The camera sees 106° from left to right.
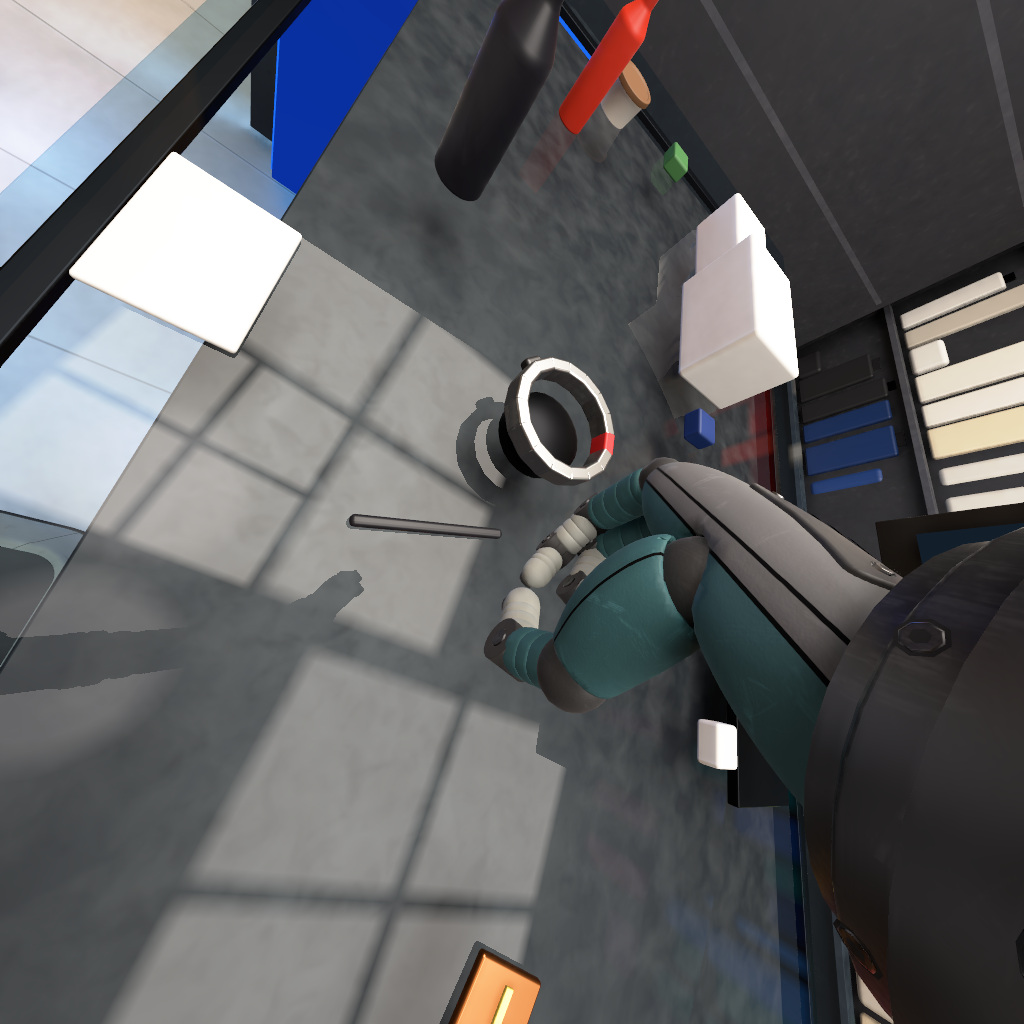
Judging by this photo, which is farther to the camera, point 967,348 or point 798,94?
point 967,348

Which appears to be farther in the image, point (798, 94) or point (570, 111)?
point (798, 94)

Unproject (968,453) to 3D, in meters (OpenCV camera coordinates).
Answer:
(1.866, -0.239, 1.559)

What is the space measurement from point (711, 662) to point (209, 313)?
36.4cm

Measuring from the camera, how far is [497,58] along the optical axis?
1.084 ft

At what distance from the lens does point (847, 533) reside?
1795 mm

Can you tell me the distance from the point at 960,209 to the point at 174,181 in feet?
8.141

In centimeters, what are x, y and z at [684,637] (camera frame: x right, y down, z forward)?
(3.3, 2.4, 7.2)

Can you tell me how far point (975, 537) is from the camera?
0.439 m

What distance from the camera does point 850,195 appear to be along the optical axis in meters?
1.492

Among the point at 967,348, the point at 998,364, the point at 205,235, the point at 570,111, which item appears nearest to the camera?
the point at 205,235

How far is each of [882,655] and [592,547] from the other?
0.108 m

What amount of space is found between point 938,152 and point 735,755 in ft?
7.093

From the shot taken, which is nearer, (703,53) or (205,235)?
(205,235)

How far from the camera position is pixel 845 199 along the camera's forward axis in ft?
4.940

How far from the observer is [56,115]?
93.9 centimetres

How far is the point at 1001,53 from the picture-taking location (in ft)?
3.695

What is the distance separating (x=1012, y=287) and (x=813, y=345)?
28.29 inches

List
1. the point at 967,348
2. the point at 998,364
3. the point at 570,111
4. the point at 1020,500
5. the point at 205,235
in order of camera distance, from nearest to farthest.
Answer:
the point at 205,235 → the point at 570,111 → the point at 1020,500 → the point at 998,364 → the point at 967,348

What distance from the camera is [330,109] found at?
934 millimetres

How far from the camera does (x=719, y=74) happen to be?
49.92 inches

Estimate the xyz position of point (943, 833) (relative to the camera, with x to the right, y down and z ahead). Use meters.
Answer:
(0.031, 0.023, 0.027)

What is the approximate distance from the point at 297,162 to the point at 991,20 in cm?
199.6
